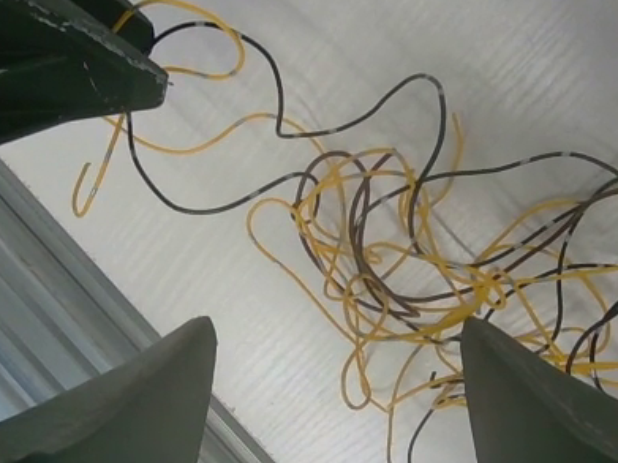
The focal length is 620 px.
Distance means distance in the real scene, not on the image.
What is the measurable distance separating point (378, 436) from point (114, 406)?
20.0cm

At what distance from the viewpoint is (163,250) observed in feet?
0.956

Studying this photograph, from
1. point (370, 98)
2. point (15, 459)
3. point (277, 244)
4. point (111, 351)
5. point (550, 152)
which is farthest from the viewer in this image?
point (111, 351)

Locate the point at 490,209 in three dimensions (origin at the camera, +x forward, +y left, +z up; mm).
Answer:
(226, -67, 8)

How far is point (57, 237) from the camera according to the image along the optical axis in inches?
12.48

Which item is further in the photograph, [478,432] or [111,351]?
[111,351]

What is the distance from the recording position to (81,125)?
29.2 centimetres

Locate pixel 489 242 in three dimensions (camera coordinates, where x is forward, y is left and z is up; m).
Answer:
(0.229, -0.068, -0.004)

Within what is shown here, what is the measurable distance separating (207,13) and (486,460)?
0.201m

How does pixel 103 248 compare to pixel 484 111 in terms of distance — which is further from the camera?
pixel 103 248

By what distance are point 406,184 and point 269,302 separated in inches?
3.30

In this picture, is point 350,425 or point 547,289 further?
point 350,425

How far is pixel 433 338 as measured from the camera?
0.248 m

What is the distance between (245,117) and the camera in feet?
0.843

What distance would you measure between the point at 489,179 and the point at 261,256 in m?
0.103

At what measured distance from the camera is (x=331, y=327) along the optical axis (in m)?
0.266

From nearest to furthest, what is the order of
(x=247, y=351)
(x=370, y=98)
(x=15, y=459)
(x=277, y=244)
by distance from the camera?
1. (x=15, y=459)
2. (x=370, y=98)
3. (x=277, y=244)
4. (x=247, y=351)

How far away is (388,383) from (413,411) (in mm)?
16

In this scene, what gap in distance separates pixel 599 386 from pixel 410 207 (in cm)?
9.9

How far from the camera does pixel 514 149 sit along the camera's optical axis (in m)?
0.217

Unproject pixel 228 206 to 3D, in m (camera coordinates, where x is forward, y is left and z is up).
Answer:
(0.271, 0.034, 0.011)

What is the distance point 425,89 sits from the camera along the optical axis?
8.84 inches

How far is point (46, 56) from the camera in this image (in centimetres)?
15.3
